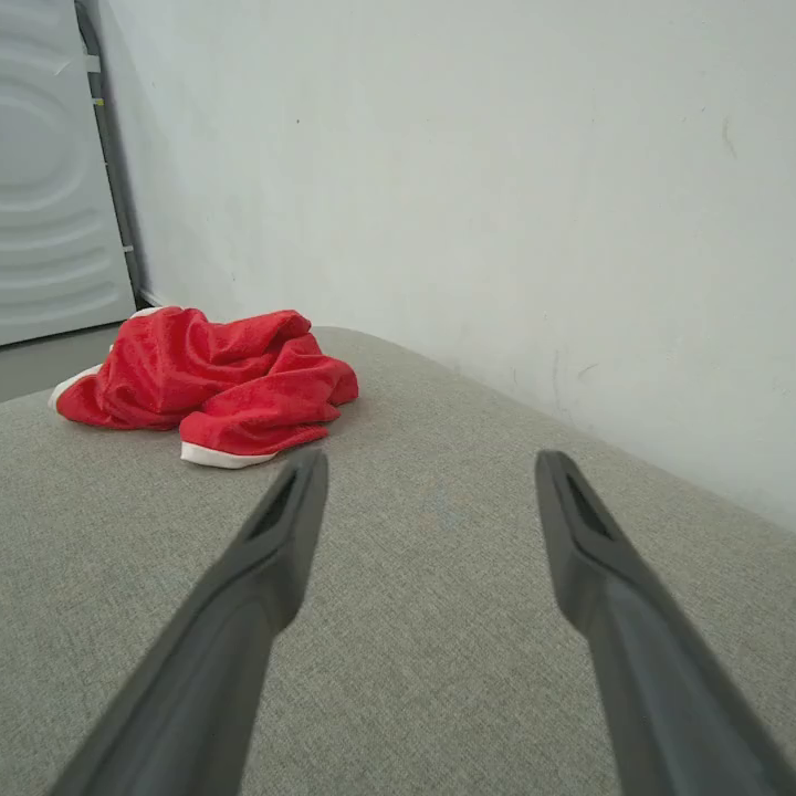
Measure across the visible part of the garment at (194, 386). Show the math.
True span ≈ 21.7 cm
Edges: (64, 382), (358, 393)
Apparent span = √((358 − 64)² + (393 − 382)²) = 294 px
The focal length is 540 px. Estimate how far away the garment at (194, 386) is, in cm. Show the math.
Depth = focal length × true span / apparent span = 540 × 21.7 / 294 = 39.9 cm
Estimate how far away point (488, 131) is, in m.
0.57
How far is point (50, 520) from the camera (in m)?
0.32
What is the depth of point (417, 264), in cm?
72.1
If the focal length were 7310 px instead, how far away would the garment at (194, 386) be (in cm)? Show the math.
Depth = focal length × true span / apparent span = 7310 × 21.7 / 294 = 539.5 cm
